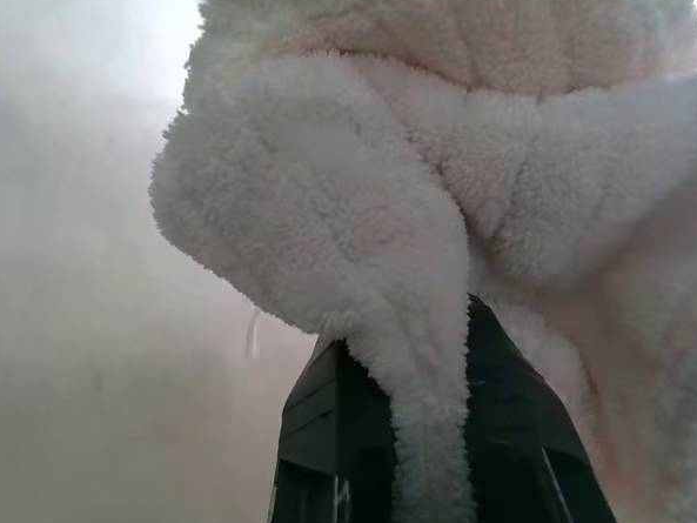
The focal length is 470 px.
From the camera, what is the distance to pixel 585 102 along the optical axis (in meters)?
0.073

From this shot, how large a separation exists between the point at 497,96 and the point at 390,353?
0.147 feet

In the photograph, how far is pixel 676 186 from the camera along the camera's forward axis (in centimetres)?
7.4

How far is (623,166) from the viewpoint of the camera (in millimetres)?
72

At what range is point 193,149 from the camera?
0.063 meters

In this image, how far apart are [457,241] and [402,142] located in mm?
17

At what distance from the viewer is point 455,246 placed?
0.068m

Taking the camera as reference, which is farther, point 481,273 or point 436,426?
point 481,273

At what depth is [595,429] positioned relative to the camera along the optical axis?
87 millimetres

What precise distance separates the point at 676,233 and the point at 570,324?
0.024 meters

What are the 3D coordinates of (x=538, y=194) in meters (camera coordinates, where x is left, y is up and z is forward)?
(-0.030, 0.011, 0.074)

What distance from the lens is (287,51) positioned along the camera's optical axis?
0.222 ft

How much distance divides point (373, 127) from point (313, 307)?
2.7 cm

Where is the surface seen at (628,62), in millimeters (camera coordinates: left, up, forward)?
(-45, 32, 73)

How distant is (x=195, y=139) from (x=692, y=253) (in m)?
0.080

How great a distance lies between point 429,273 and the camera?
2.51 inches

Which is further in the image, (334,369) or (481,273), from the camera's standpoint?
(481,273)

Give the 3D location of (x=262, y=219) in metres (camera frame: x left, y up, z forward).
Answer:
(0.012, 0.006, 0.063)

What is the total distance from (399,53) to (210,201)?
0.038 metres

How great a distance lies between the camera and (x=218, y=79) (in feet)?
0.220
